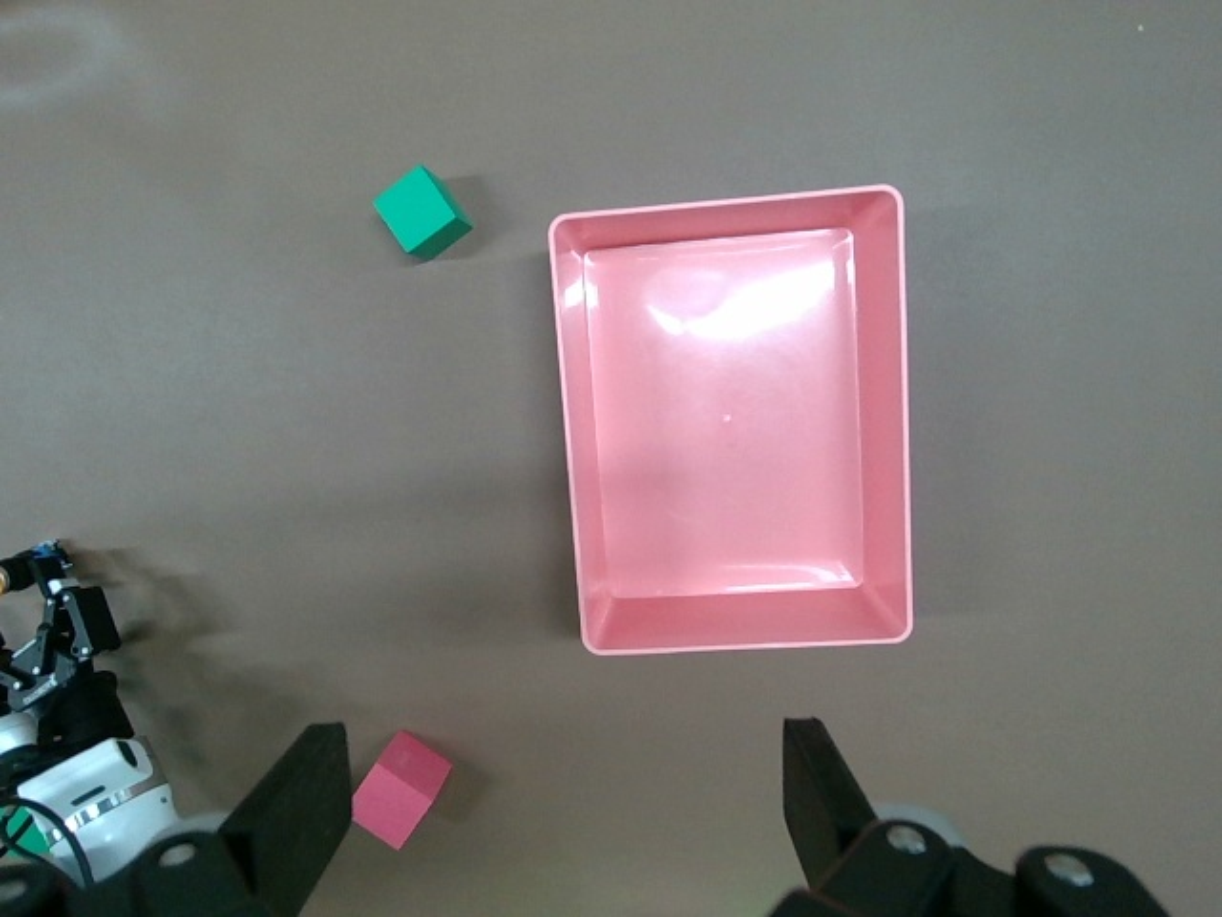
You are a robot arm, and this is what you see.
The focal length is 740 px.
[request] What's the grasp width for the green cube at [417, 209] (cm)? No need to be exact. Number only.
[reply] 6
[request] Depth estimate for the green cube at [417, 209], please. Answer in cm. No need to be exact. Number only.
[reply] 57
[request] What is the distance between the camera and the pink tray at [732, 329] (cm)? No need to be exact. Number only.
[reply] 61
